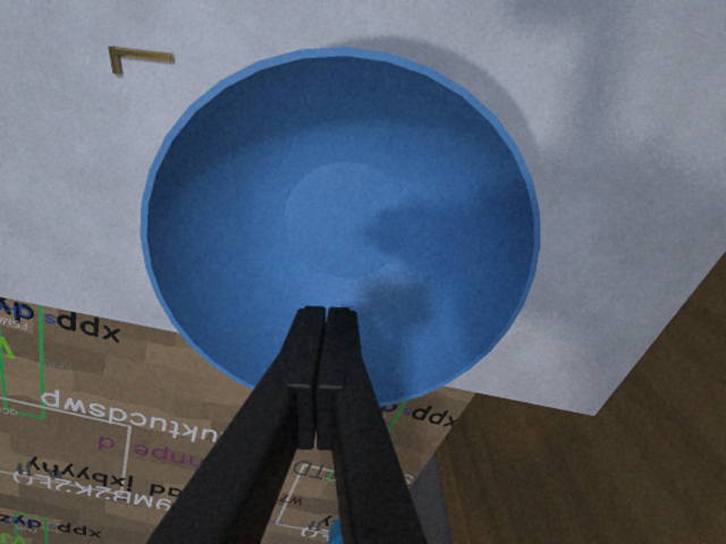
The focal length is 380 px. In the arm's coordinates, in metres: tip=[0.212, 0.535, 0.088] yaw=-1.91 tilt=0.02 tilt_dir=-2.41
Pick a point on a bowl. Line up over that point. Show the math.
Bowl: at (342, 217)
Where the gripper would land: (339, 225)
Offset right in the image ≈ 0.001 m
Offset up in the image ≈ 0.006 m
Image right, in the arm's axes = (cos(yaw), sin(yaw)) = (cos(-1.91), sin(-1.91)) = (-0.333, -0.943)
Image up, in the arm's axes = (-sin(yaw), cos(yaw)) = (0.943, -0.333)
Move = offset right × image right + offset up × image up = 0.001 × (-0.333, -0.943) + 0.006 × (0.943, -0.333) = (0.005, -0.003) m
New position = tip + move = (0.212, 0.535) + (0.005, -0.003) = (0.217, 0.532) m
Length of the move = √(0.005² + (-0.003)²) = 0.006 m
Lined up already (within 0.02 m)? 0.006 < 0.02, so yes
